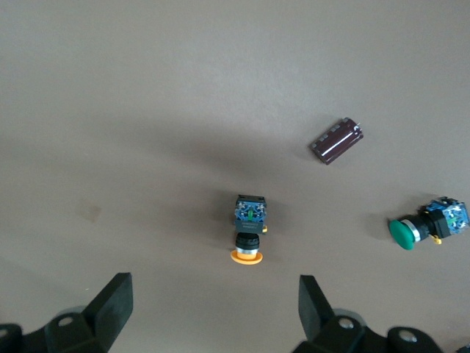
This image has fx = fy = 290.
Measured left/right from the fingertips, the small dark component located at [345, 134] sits 0.131m right.
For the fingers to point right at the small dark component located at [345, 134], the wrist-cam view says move up.
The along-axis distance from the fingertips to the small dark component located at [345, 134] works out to 0.157m.
